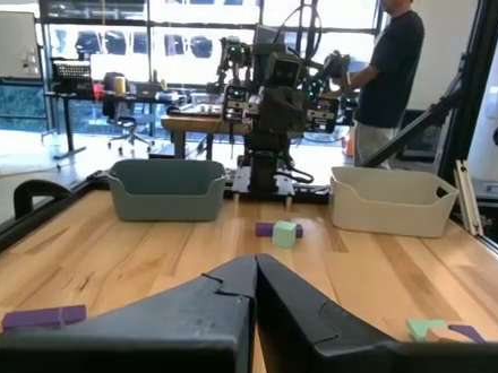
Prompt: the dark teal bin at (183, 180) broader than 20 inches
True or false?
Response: False.

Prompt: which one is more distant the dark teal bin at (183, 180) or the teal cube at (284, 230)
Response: The dark teal bin.

